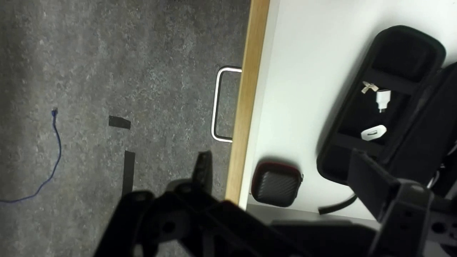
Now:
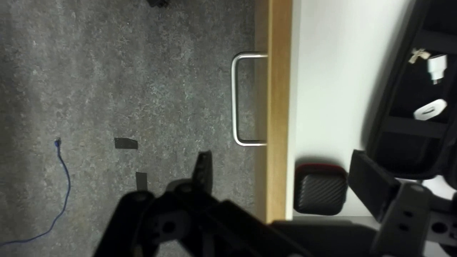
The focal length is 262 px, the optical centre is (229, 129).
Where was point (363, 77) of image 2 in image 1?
[323, 99]
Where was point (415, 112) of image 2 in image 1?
[362, 133]
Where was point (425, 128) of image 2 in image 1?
[367, 146]
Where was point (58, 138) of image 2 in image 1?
[55, 108]
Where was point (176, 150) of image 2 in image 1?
[166, 135]
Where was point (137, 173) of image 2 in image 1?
[126, 152]
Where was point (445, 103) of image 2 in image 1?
[385, 129]
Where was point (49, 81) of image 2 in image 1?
[53, 53]
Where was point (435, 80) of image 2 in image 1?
[380, 109]
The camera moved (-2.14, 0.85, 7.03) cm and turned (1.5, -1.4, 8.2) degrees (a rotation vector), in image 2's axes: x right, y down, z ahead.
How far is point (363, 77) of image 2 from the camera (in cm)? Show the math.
Same point in image 1: (323, 99)
Lens distortion: small
With the camera's turn undone = (323, 99) rotated by (-1.5, 1.4, -8.2) degrees = (325, 92)
Disparity in x = 325 - 363 = -38 px
Pixels from centre = 325 - 229 = 96 px
Depth = (focal length * move right - pixels from centre * move ahead) / disparity = (262 * (-2.14) - 96 * 7.03) / (-38) = (-560.68 - 674.88) / (-38) = -1235.56 / (-38) = 32.5 cm
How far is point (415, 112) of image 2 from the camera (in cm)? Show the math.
Same point in image 1: (362, 133)
Lens distortion: small
With the camera's turn undone = (362, 133) rotated by (-1.5, 1.4, -8.2) degrees = (370, 120)
Disparity in x = 370 - 415 = -45 px
Pixels from centre = 370 - 229 = 141 px
Depth = (focal length * move right - pixels from centre * move ahead) / disparity = (262 * (-2.14) - 141 * 7.03) / (-45) = (-560.68 - 991.23) / (-45) = -1551.91 / (-45) = 34.5 cm
